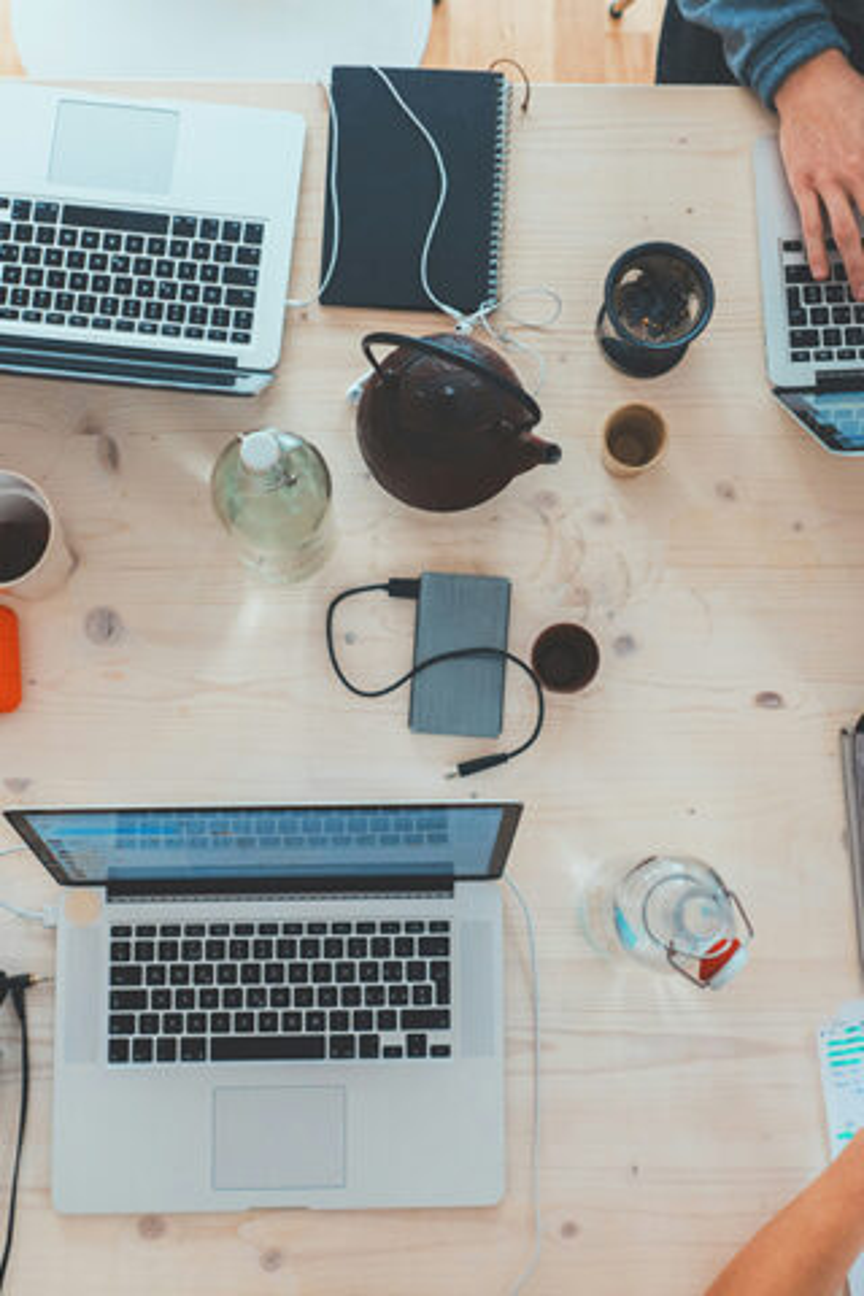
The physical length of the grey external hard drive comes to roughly 12.9 centimeters.
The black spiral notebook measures 15.1 centimeters across.
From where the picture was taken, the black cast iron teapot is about 105.0 centimeters away.
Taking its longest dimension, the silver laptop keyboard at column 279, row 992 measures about 26.8 centimeters.
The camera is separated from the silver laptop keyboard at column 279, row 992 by 114.0 centimeters.
